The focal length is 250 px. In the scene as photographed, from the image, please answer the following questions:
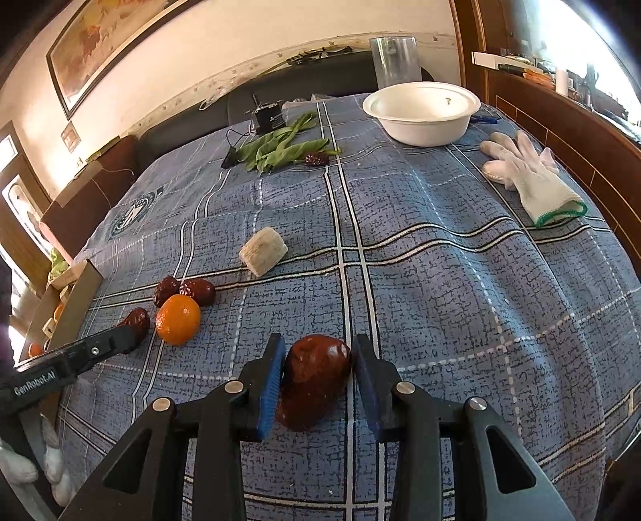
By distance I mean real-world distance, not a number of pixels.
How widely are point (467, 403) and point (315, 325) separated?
0.316ft

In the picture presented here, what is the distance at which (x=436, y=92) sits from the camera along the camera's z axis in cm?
24.5

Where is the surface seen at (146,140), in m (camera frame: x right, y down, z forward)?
(-1.176, -0.941, 1.201)

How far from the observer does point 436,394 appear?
0.330ft

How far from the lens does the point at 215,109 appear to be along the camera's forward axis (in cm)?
105.0

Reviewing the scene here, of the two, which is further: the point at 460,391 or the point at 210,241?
the point at 210,241

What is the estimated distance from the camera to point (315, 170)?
0.834ft

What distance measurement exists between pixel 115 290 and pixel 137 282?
4.9 cm

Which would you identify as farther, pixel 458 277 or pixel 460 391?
pixel 458 277

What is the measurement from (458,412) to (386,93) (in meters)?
0.37

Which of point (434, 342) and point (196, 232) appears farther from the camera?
point (196, 232)

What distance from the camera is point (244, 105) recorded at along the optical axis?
40.51 inches

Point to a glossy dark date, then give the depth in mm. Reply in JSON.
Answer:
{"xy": [317, 374], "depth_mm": 100}

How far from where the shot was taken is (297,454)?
0.322ft

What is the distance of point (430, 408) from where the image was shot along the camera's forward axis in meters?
0.06

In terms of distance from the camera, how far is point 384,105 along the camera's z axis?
0.872ft

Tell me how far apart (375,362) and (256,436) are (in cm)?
5.3

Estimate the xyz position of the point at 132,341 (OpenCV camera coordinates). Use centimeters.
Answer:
(-14.2, 5.0, 14.6)
